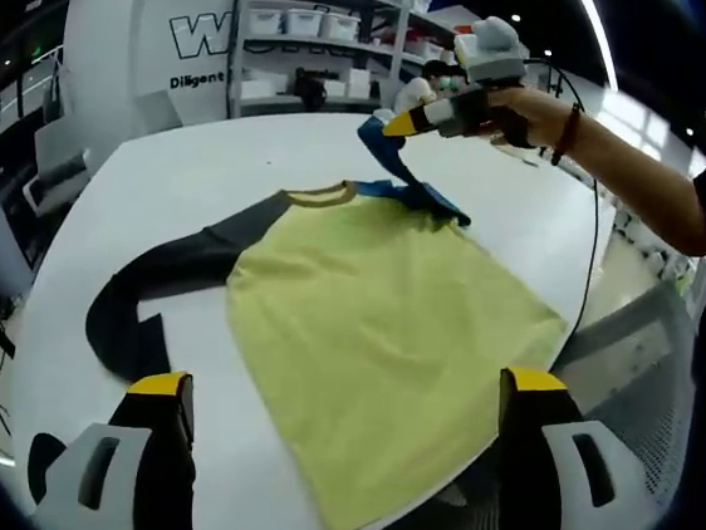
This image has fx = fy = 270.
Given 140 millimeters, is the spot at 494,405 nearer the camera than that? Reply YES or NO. NO.
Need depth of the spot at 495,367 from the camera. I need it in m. 0.224 meters.
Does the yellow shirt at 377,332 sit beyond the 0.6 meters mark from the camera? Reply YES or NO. NO.
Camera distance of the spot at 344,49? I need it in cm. 224.0 centimeters.
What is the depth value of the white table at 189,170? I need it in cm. 47.3 centimeters.
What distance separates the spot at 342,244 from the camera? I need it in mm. 335 millimeters.
